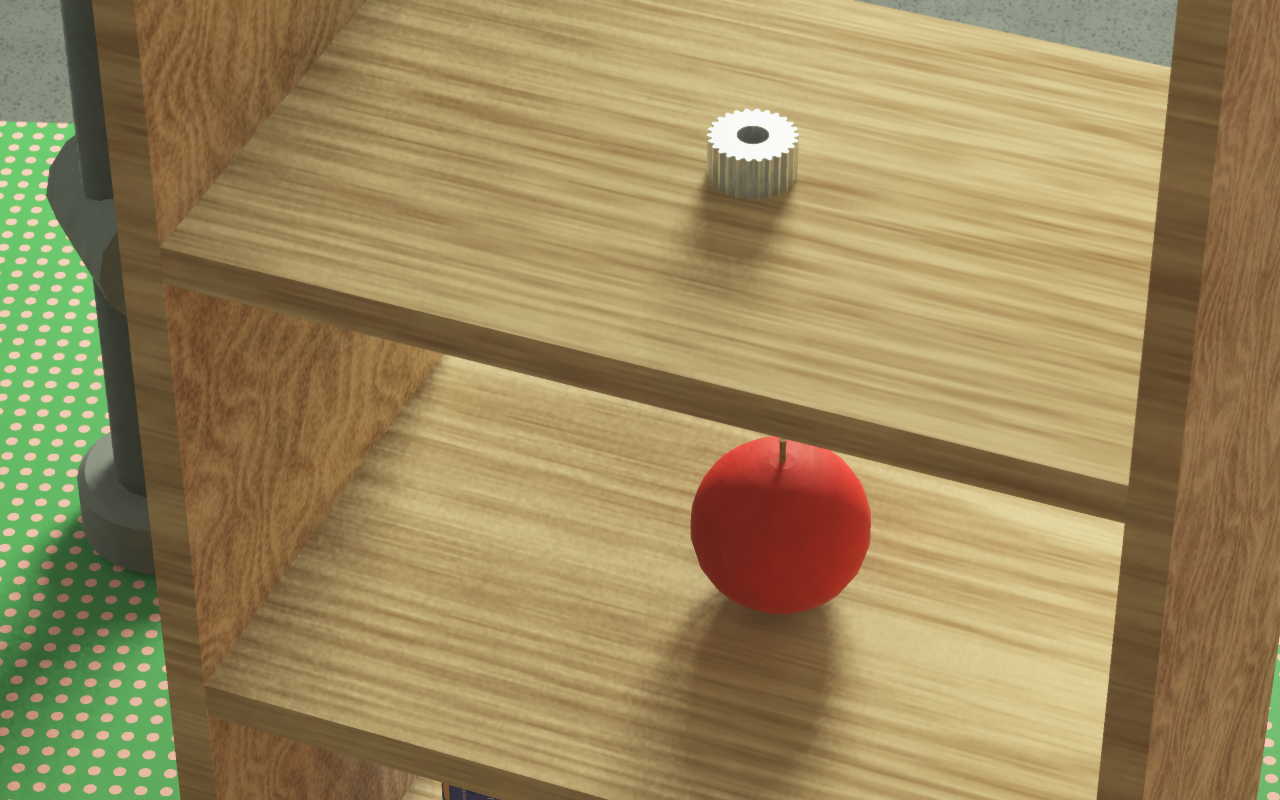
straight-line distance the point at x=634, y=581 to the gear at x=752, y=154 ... 23 centimeters
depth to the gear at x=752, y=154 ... 131 centimeters
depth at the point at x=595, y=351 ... 125 centimeters
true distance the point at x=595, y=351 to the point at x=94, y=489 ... 60 centimeters
